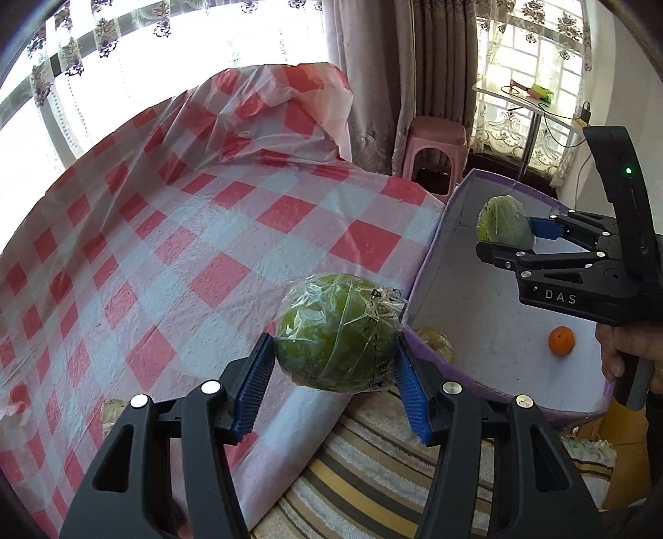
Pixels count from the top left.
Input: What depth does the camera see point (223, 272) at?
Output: 0.254 m
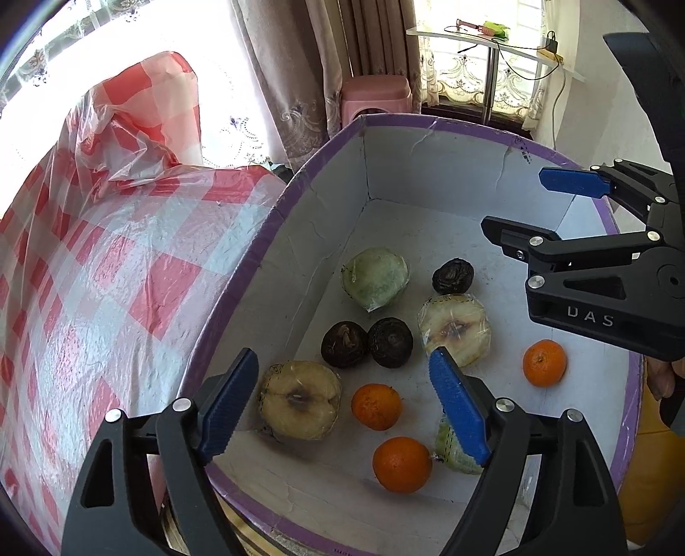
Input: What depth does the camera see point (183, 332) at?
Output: 0.135 m
